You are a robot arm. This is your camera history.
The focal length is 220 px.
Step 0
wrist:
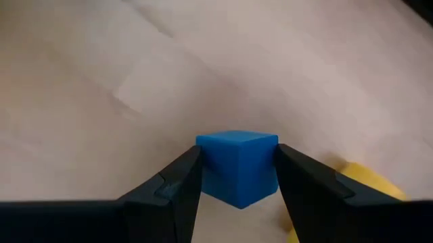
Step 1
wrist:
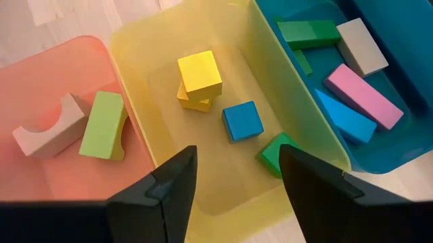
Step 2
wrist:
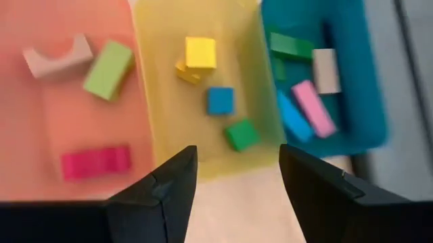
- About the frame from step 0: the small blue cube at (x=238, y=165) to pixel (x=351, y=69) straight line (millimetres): 80
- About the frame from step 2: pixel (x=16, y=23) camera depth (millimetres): 246
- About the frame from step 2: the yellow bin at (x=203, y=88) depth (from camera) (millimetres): 278
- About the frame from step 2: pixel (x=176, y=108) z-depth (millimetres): 271
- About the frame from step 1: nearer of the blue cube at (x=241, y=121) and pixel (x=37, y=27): blue cube at (x=241, y=121)
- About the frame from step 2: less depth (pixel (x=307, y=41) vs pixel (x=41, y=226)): pixel (x=41, y=226)
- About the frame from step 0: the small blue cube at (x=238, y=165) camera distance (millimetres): 93
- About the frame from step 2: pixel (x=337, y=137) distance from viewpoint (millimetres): 292
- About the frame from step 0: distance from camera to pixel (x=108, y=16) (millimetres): 111
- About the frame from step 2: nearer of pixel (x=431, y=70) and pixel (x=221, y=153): pixel (x=221, y=153)
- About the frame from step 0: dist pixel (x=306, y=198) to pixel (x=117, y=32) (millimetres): 116
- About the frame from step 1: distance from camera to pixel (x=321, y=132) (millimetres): 168
